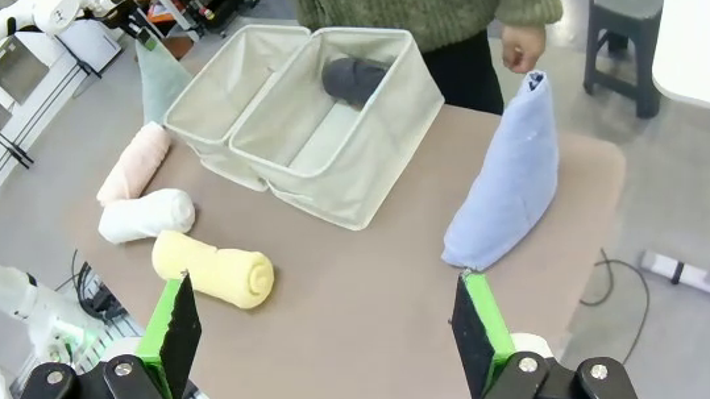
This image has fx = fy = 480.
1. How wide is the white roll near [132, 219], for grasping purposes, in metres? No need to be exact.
0.07 m.
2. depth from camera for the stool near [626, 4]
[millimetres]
1345 mm.
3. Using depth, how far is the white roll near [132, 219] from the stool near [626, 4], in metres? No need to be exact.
1.61 m.
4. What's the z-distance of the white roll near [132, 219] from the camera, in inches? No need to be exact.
34 in.
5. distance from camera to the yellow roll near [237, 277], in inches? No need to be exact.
26 in.
